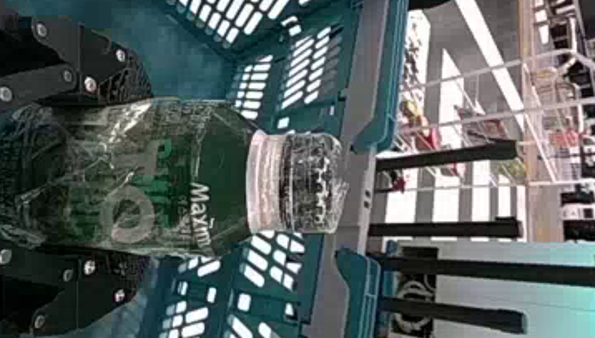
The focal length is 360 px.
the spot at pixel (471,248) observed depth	1.8 m.
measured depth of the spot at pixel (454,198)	3.0 m.
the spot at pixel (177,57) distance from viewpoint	0.4 m.
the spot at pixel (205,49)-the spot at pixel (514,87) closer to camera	The spot at pixel (205,49).
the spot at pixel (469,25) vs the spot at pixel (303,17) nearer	The spot at pixel (303,17).
